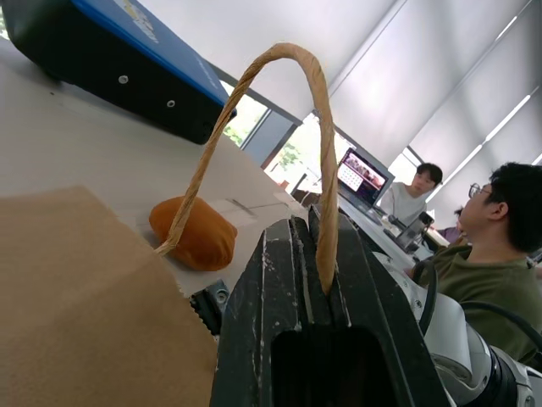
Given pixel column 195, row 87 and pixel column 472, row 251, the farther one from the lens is pixel column 472, row 251.
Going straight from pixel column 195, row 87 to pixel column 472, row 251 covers 37.3 inches.
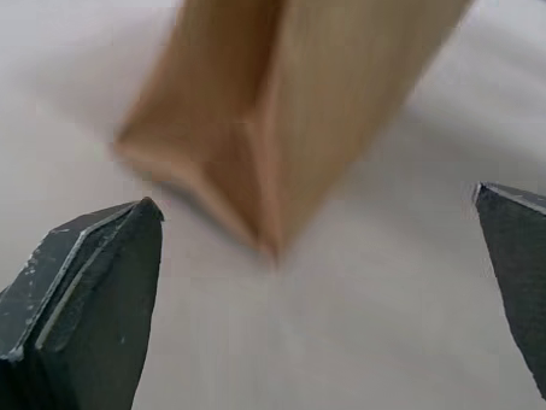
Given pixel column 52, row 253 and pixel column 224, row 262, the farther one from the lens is pixel column 224, row 262.
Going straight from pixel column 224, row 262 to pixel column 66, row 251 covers 5.0 inches.
